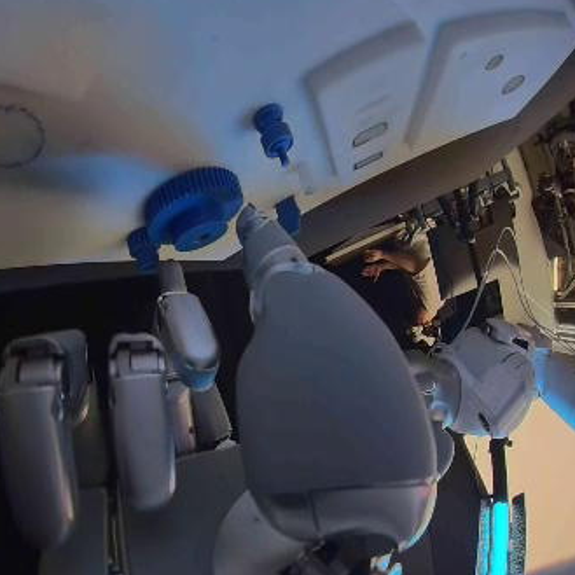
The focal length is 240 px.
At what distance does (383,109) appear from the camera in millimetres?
110

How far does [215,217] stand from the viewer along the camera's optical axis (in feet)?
0.404

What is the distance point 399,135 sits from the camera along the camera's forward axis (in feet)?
0.497

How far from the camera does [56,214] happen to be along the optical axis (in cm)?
7.2

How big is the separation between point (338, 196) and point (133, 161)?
0.725ft

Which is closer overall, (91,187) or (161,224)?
(91,187)

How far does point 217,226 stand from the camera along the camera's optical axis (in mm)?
130

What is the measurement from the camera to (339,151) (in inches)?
5.49

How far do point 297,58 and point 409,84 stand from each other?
6.3 centimetres

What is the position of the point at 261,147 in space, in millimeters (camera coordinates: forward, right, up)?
(117, -12, 59)

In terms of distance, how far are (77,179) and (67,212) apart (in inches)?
0.85

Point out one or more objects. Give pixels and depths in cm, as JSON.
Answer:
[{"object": "blue toothed gear", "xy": [191, 207], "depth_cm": 11.6}]

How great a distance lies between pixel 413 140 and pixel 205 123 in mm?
160

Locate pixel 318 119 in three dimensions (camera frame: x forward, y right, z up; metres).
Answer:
(0.109, 0.018, 0.067)

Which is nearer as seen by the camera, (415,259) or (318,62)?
(318,62)

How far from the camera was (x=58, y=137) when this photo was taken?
0.046 metres

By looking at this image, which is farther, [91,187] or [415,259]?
[415,259]

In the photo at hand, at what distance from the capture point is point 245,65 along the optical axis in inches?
2.65
